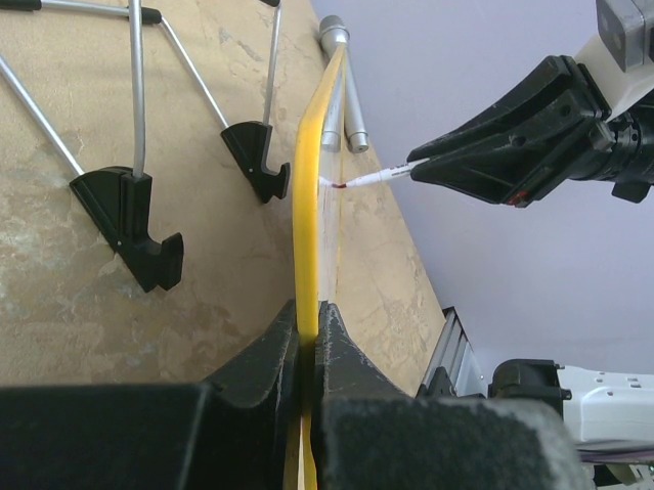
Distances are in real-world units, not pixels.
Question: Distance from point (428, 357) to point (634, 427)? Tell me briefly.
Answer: Roughly 25.0 cm.

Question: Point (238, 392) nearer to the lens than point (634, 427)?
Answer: yes

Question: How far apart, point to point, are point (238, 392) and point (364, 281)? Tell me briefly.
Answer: Close to 40.8 cm.

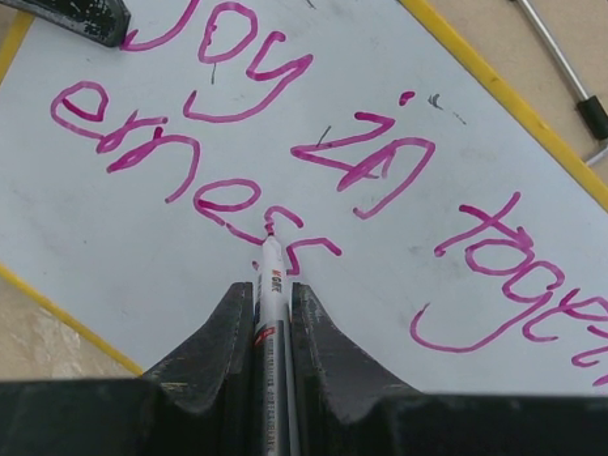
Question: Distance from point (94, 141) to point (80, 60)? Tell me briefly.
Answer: Roughly 3.1 cm.

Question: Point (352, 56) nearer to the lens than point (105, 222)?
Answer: yes

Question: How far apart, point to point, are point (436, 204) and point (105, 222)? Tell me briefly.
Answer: Close to 13.4 cm.

